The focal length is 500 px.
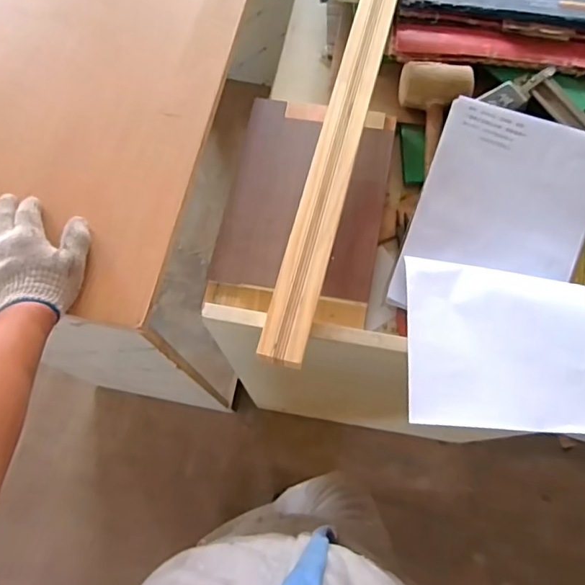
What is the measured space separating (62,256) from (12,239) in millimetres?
51

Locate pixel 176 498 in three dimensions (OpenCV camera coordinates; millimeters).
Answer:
(-303, 549, 1318)

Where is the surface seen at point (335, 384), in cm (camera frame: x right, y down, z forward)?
(11.9, 24.7, 131.2)

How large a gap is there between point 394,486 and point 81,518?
0.816 metres

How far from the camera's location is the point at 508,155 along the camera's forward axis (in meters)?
0.627

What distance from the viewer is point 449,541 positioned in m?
1.258

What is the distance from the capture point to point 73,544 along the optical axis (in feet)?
4.110

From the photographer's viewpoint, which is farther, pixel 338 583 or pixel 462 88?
pixel 462 88

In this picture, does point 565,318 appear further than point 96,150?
No

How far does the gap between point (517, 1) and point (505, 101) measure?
0.605ft

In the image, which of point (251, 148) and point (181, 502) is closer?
point (251, 148)

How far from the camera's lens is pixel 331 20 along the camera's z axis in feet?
2.664

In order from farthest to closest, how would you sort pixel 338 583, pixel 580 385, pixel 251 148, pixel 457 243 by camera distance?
pixel 251 148 → pixel 457 243 → pixel 580 385 → pixel 338 583

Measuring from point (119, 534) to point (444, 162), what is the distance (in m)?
1.195

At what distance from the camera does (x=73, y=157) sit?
25.74 inches

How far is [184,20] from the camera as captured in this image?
71.4 cm

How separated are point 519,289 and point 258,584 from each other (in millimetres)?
416

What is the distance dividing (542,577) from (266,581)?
1.215 metres

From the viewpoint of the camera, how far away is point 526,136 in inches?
24.74

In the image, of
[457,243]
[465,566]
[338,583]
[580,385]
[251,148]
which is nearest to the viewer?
[338,583]

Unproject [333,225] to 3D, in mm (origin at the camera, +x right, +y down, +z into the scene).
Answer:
(48, -74, 557)

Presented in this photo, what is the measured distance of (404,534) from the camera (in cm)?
127.5

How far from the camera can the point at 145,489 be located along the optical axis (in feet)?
4.342
